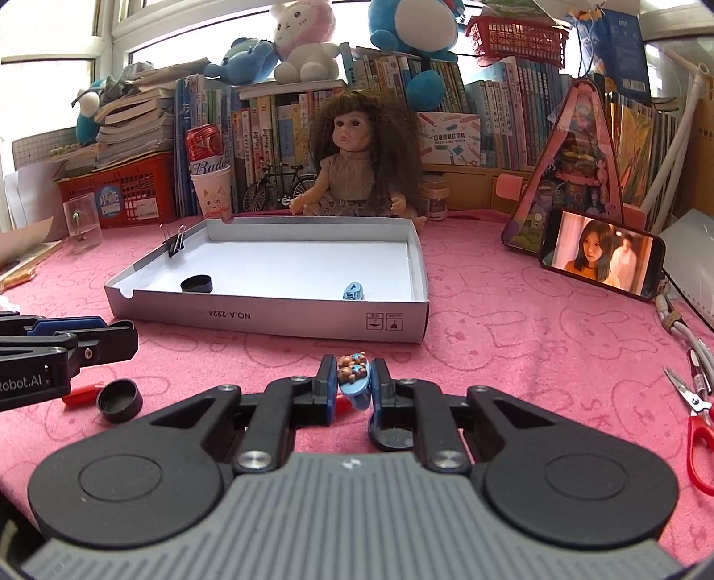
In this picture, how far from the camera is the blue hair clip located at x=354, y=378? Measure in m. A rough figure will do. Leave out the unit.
0.13

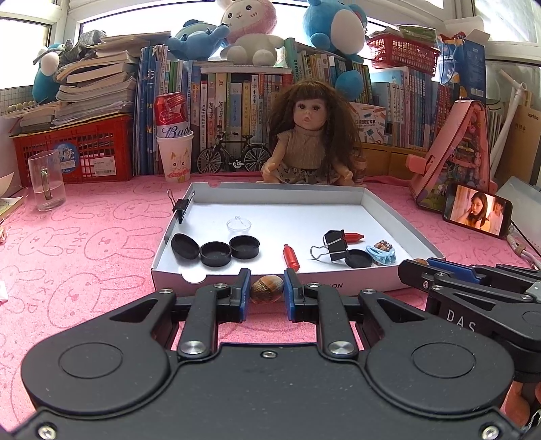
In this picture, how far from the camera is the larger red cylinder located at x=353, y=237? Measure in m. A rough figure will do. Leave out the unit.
0.32

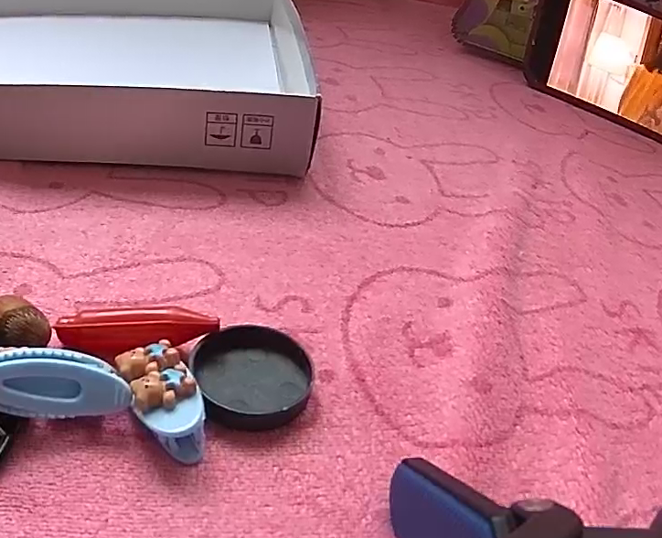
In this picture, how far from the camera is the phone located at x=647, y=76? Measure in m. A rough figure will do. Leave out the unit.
0.40

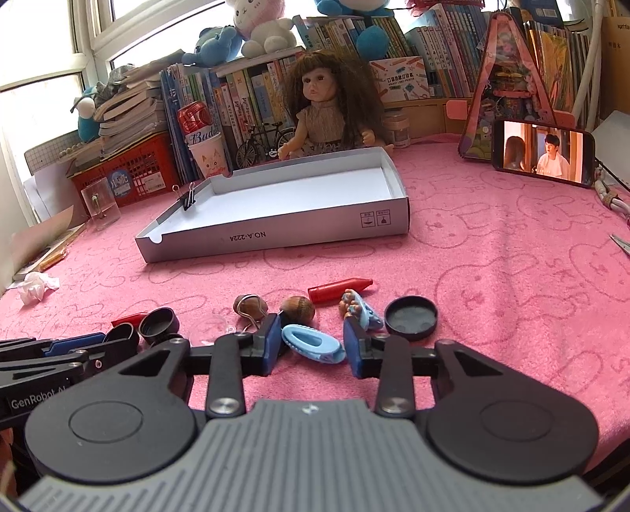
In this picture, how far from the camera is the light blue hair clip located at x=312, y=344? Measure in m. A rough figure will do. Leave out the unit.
0.16

